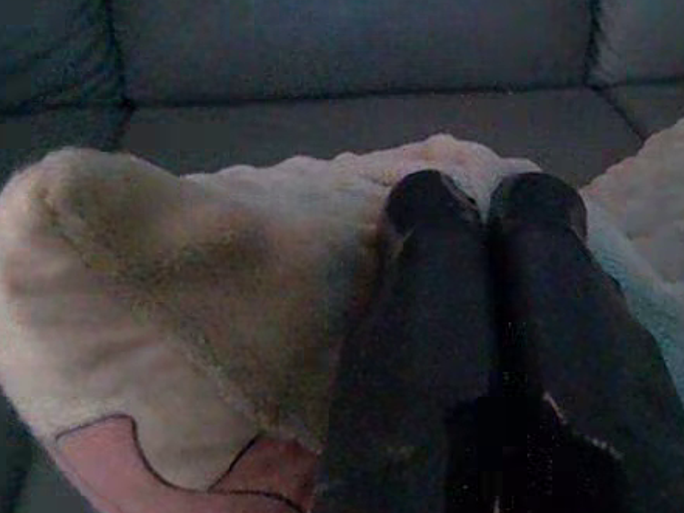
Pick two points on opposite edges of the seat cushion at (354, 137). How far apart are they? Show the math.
True span: about 49.9 cm
Edges: (124, 137), (638, 137)
Span in the image = 638 - 124 = 514 px
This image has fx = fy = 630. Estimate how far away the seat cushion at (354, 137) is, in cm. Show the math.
Depth = focal length * true span / span in the image = 630 * 49.9 / 514 = 61.2 cm
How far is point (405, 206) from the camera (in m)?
0.08
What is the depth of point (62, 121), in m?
0.59
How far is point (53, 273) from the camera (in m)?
0.07
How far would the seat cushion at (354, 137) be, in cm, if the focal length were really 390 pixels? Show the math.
Depth = focal length * true span / span in the image = 390 * 49.9 / 514 = 37.9 cm
